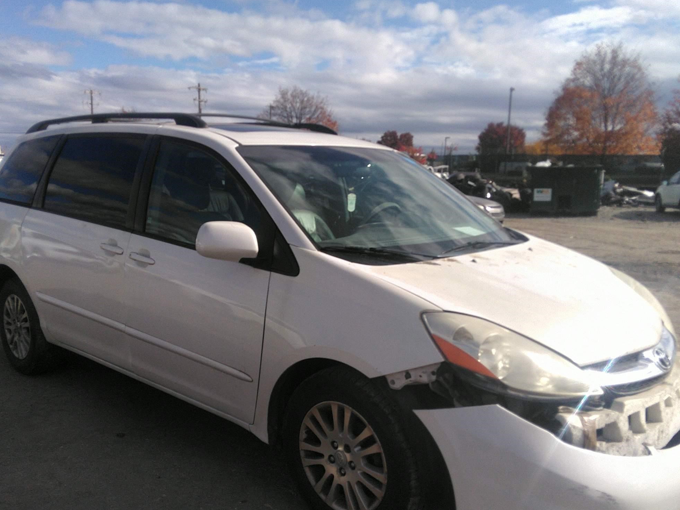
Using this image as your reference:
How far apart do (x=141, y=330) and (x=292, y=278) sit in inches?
45.7

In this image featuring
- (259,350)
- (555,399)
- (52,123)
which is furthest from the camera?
(52,123)

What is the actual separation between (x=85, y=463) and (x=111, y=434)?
0.38m

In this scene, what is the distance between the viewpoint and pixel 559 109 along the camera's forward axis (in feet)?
182

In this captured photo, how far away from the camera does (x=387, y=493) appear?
263 centimetres

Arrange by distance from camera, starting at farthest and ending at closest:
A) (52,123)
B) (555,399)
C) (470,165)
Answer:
(470,165) → (52,123) → (555,399)

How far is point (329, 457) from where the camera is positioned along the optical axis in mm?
2858

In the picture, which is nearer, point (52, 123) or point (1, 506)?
point (1, 506)

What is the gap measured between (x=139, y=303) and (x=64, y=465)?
3.17 feet

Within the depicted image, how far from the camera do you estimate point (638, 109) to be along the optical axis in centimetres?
5330

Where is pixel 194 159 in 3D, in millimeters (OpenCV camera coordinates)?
(-799, -524, 3652)

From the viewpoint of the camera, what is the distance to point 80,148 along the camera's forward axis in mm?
4412

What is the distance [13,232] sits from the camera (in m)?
4.67

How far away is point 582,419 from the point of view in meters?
2.36

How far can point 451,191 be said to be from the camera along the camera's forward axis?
4.36m

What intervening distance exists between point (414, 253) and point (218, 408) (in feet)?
4.14

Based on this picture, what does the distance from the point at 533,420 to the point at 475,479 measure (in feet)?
0.98

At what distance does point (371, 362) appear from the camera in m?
2.62

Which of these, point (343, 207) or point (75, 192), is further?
point (75, 192)

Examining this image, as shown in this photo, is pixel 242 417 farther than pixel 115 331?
No

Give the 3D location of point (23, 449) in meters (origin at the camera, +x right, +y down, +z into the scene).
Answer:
(-1.82, 1.12, 3.69)

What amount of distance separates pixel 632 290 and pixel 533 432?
1.46m

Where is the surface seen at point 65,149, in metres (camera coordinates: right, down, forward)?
(-1.89, -0.72, 4.54)
